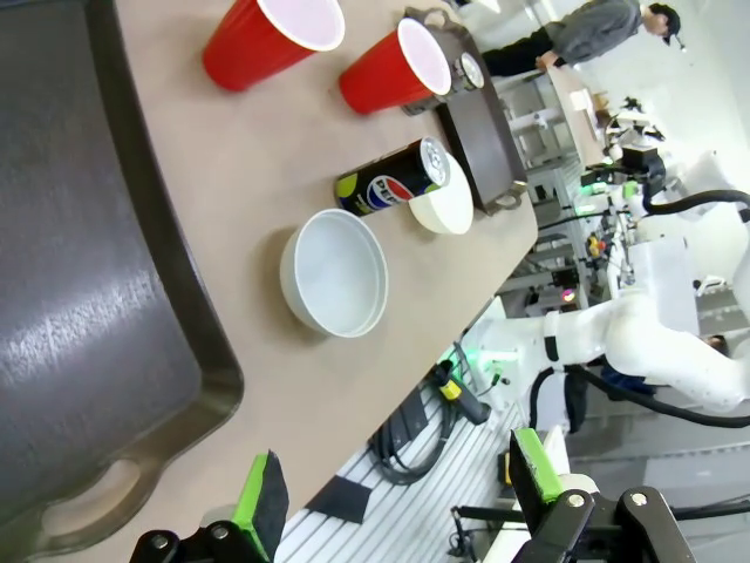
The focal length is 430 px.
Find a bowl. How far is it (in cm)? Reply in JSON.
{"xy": [334, 270], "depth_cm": 42.7}
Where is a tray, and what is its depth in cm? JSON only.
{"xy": [121, 370], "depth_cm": 26.1}
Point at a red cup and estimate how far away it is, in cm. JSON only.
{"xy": [404, 69], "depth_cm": 41.2}
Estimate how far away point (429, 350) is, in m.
0.555
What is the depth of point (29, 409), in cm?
19.7
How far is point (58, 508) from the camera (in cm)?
20.3
